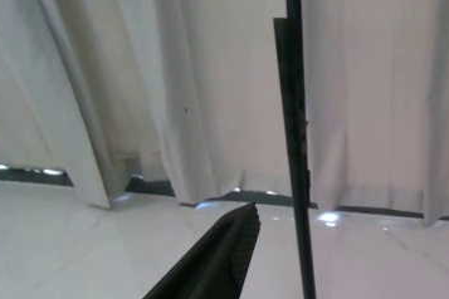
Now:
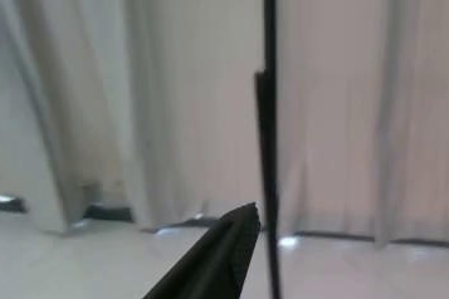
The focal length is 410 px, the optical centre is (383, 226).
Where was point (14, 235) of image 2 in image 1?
[61, 209]
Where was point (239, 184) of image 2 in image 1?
[275, 154]
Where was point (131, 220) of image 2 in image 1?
[171, 193]
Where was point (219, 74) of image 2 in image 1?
[253, 35]
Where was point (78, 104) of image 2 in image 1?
[113, 73]
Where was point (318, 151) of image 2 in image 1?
[361, 118]
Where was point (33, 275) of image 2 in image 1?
[75, 250]
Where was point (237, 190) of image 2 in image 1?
[274, 160]
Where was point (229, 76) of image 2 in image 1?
[263, 36]
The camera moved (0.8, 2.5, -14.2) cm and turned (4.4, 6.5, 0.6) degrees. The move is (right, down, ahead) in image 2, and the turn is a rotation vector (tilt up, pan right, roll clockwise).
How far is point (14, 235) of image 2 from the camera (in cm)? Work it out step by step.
Match in image 1: (61, 209)
Lens distortion: too large to triangulate
Estimated depth ≈ 154.9 cm
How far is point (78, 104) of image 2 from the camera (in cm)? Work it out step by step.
Match in image 1: (113, 73)
Lens distortion: too large to triangulate
Estimated depth ≈ 149.9 cm
